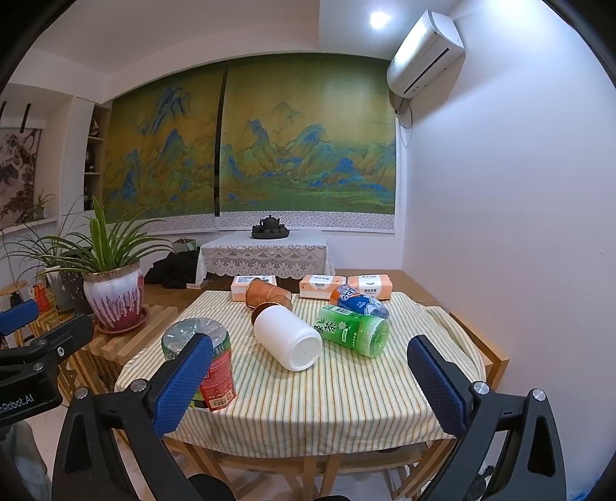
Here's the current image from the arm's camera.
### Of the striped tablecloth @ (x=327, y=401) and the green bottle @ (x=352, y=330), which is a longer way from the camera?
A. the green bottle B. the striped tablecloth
A. the green bottle

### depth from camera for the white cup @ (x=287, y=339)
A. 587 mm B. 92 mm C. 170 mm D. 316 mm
D. 316 mm

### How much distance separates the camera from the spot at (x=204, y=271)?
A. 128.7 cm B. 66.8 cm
A. 128.7 cm

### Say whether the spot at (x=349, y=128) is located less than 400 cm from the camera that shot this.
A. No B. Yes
B. Yes

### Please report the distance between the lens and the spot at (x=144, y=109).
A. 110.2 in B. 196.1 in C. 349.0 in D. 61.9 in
D. 61.9 in

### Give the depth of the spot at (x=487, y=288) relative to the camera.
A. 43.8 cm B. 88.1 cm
B. 88.1 cm

